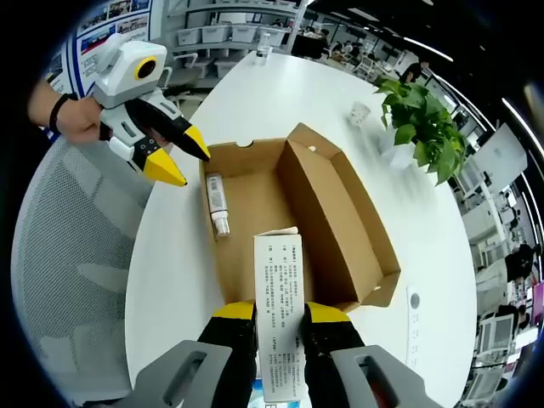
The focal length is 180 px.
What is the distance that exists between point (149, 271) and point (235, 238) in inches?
6.39

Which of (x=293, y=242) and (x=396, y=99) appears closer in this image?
(x=293, y=242)

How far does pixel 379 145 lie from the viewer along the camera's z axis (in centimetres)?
52.8

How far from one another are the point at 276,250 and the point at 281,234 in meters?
0.010

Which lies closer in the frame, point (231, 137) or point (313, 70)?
point (231, 137)

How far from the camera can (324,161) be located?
14.56 inches

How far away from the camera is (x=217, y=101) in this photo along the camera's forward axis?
464 millimetres

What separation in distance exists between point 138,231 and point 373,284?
0.418 meters

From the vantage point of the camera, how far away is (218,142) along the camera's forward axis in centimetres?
37.9

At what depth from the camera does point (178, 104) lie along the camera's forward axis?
58.63 inches

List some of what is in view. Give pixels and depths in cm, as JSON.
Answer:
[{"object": "small bottle", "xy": [217, 202], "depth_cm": 27.9}, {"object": "carton", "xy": [280, 328], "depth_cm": 8.7}, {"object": "box", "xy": [293, 221], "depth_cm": 32.6}]

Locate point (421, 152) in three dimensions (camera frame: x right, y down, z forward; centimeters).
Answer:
(37.5, -17.5, 34.7)

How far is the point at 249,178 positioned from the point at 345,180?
20.9 cm

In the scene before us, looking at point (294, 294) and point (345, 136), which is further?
point (345, 136)

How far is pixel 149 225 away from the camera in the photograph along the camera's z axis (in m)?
0.262

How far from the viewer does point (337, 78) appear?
0.877 m

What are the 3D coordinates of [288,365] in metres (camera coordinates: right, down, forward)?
(0.005, 0.087, 0.081)

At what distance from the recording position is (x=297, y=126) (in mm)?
284
